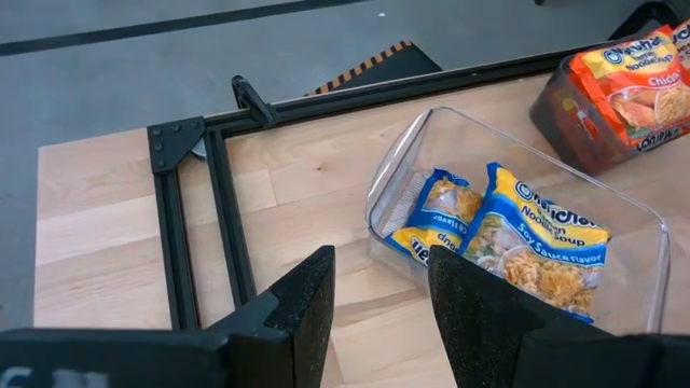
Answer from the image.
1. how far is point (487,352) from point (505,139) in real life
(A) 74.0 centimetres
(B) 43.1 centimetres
B
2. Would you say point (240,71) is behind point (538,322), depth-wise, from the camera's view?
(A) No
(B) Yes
B
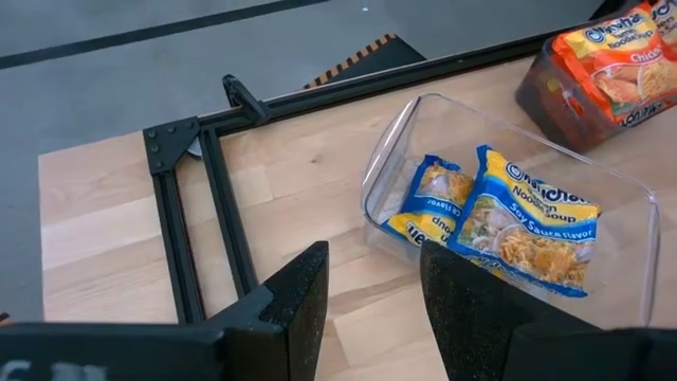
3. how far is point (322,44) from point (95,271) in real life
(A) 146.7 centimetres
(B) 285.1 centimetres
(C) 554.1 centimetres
A
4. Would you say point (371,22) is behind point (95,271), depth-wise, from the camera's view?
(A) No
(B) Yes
B
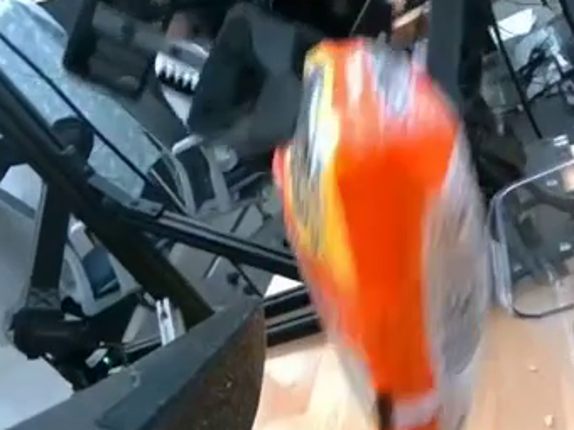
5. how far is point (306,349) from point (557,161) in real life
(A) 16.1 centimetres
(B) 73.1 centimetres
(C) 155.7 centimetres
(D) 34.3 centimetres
D
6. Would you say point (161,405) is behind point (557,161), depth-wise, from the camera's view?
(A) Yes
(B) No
B
